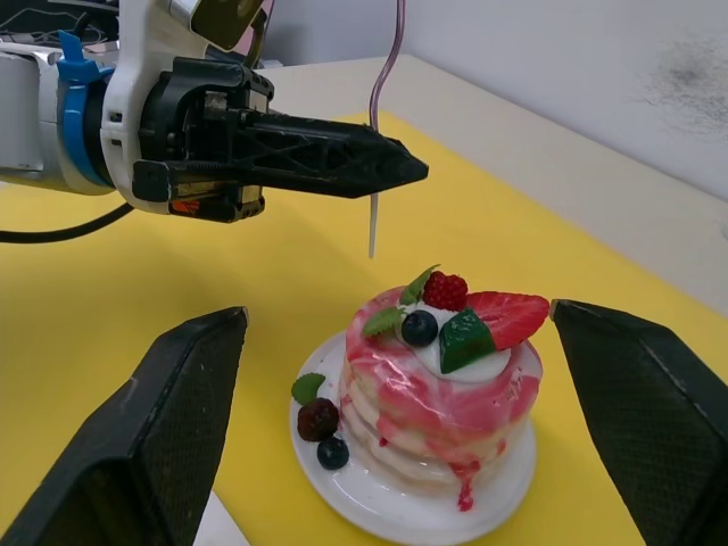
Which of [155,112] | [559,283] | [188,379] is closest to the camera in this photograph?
[188,379]

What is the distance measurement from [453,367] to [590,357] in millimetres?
83

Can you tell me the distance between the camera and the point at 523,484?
0.651ft

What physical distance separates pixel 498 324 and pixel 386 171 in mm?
74

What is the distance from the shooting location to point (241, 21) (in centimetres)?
19.3

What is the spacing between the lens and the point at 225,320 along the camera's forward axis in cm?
9.0

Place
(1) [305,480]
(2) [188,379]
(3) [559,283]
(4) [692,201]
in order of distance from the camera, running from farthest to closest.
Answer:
(4) [692,201] → (3) [559,283] → (1) [305,480] → (2) [188,379]

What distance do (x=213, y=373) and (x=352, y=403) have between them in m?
0.118

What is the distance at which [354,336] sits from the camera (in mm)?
190

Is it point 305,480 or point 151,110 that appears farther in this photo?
point 305,480

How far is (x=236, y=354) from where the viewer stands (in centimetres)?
9.4

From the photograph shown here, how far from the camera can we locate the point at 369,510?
7.21 inches

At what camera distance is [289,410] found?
0.218 meters

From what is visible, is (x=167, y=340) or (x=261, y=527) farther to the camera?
(x=261, y=527)

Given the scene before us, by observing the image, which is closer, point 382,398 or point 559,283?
point 382,398

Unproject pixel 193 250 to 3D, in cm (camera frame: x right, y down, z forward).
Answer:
(-11.9, -1.5, 31.2)

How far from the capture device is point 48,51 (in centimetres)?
17.5

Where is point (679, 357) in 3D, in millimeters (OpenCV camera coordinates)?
(49, 13, 68)

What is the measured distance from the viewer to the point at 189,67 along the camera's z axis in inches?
6.52

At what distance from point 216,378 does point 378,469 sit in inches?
5.02

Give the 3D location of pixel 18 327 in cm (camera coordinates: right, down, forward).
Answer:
(-19.1, 3.0, 24.4)

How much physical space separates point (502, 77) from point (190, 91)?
26.31 inches
